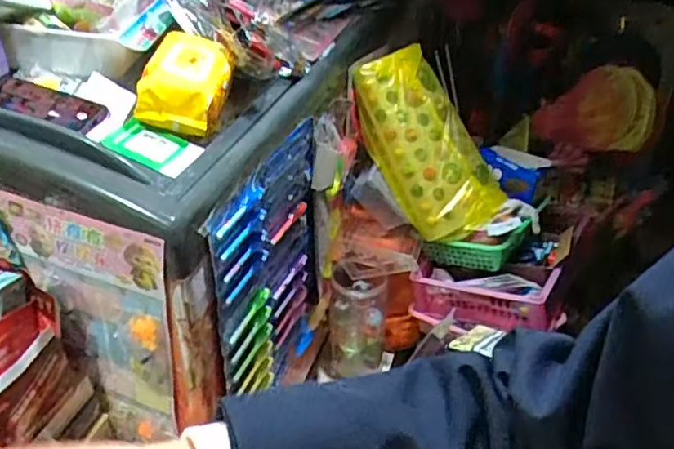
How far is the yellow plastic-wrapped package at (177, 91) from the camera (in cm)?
96.5
